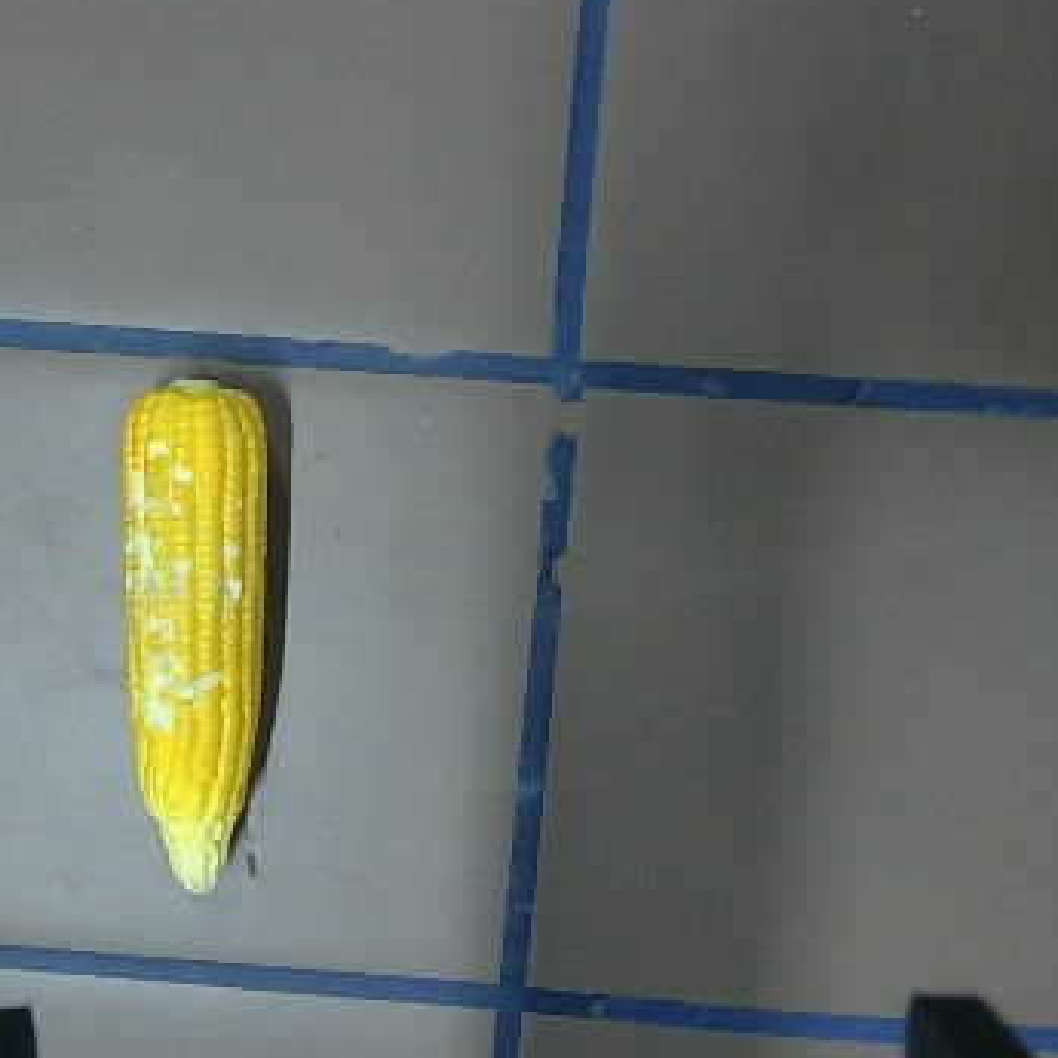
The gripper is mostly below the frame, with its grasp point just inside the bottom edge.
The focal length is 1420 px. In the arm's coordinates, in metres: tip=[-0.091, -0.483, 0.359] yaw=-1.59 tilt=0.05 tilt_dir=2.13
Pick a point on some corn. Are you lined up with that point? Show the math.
Corn: at (194, 443)
Going straight down, the gripper lands at: (428, 547)
Offset right in the picture ≈ -0.079 m
Offset up in the picture ≈ 0.041 m
Picture right, in the arm's axes = (cos(yaw), sin(yaw)) = (cos(-1.59), sin(-1.59)) = (-0.019, -1.000)
Picture up, in the arm's axes = (-sin(yaw), cos(yaw)) = (1.000, -0.019)
Move = offset right × picture right + offset up × picture up = -0.079 × (-0.019, -1.000) + 0.041 × (1.000, -0.019) = (0.043, 0.078) m
New position = tip + move = (-0.091, -0.483) + (0.043, 0.078) = (-0.048, -0.405) m
Distance to move = √(0.043² + 0.078²) = 0.089 m
Lined up (within 0.02 m)? 0.089 ≥ 0.02, so no
